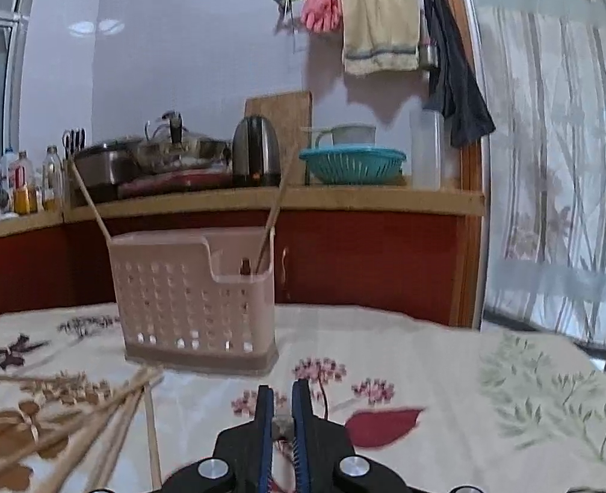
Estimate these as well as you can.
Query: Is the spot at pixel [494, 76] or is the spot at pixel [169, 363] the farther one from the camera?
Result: spot at pixel [494, 76]
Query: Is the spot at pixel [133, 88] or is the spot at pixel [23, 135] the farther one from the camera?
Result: spot at pixel [133, 88]
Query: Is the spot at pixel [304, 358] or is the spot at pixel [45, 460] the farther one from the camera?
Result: spot at pixel [304, 358]
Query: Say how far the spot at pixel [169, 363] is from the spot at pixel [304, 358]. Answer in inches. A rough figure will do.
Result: 6
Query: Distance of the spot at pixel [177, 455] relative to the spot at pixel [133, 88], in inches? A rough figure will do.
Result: 68
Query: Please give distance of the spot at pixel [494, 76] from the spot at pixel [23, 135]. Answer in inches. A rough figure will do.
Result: 77
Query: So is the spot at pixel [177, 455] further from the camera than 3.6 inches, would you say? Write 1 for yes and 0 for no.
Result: 1
